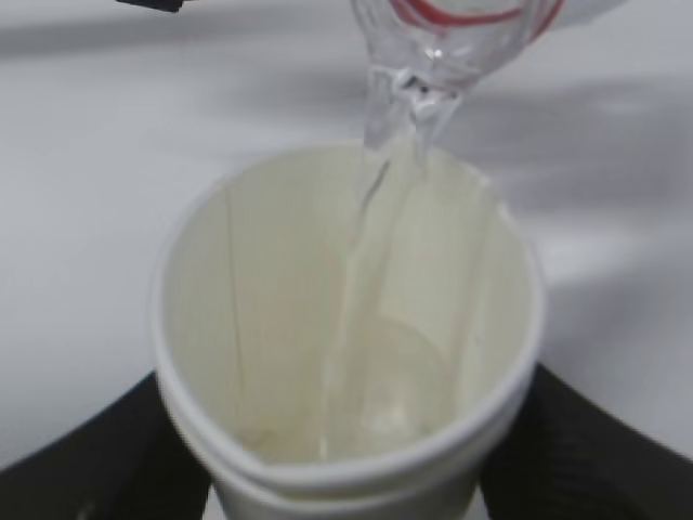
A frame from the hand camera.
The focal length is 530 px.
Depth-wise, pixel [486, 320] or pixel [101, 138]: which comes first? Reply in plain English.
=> Pixel [486, 320] is nearer.
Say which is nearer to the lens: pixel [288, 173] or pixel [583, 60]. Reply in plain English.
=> The closer one is pixel [288, 173].
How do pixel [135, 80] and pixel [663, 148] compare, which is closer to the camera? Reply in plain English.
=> Pixel [663, 148].
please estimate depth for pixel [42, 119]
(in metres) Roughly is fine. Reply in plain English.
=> About 0.33 m.
